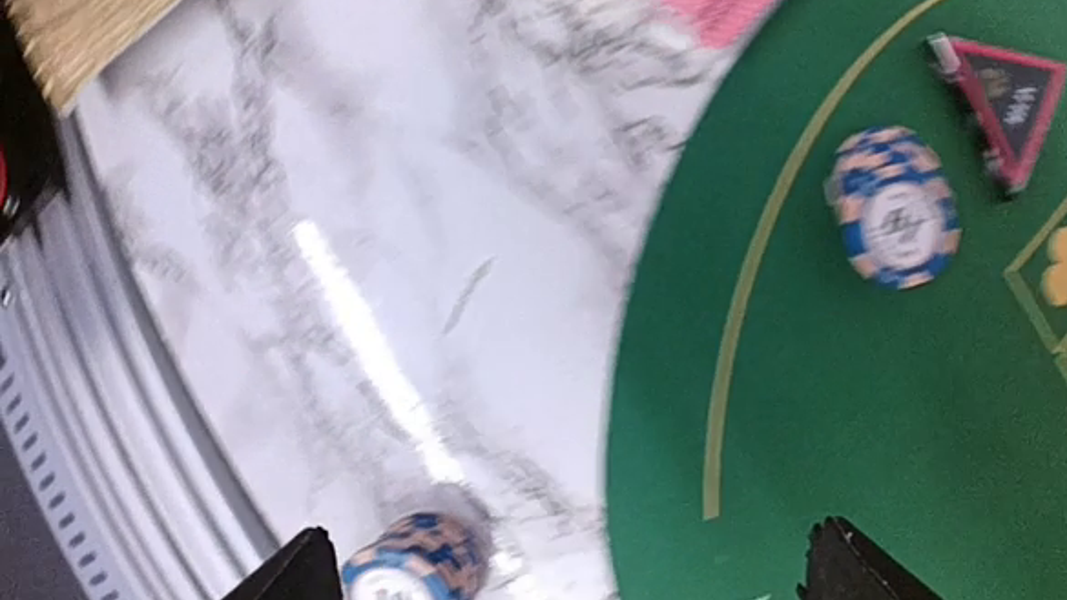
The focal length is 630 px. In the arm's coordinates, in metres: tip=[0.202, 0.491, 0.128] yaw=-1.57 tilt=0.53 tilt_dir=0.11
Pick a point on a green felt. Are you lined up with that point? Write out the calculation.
Green felt: pixel (918, 413)
Spot straight below the gripper: (593, 426)
Gap right in the image ≈ 0.119 m
Gap up in the image ≈ -0.001 m
Image right, in the arm's axes = (cos(yaw), sin(yaw)) = (cos(-1.57), sin(-1.57)) = (0.001, -1.000)
Image up, in the arm's axes = (-sin(yaw), cos(yaw)) = (1.000, 0.001)
Move = gap right × image right + gap up × image up = 0.119 × (0.001, -1.000) + (-0.001) × (1.000, 0.001) = (-0.001, -0.119) m
Target = tip + move = (0.202, 0.491) + (-0.001, -0.119) = (0.201, 0.372) m
Length of the move = √((-0.001)² + (-0.119)²) = 0.119 m
Lined up (within 0.02 m)? 0.119 ≥ 0.02, so no
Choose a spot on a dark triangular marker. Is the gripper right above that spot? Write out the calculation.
Dark triangular marker: pixel (1011, 90)
Spot straight below the gripper: (593, 426)
Gap right in the image ≈ 0.161 m
Gap up in the image ≈ 0.118 m
Image right, in the arm's axes = (cos(yaw), sin(yaw)) = (cos(-1.57), sin(-1.57)) = (0.001, -1.000)
Image up, in the arm's axes = (-sin(yaw), cos(yaw)) = (1.000, 0.001)
Move = gap right × image right + gap up × image up = 0.161 × (0.001, -1.000) + 0.118 × (1.000, 0.001) = (0.118, -0.161) m
Target = tip + move = (0.202, 0.491) + (0.118, -0.161) = (0.320, 0.330) m
Length of the move = √(0.118² + (-0.161)²) = 0.200 m
Lined up (within 0.02 m)? 0.200 ≥ 0.02, so no
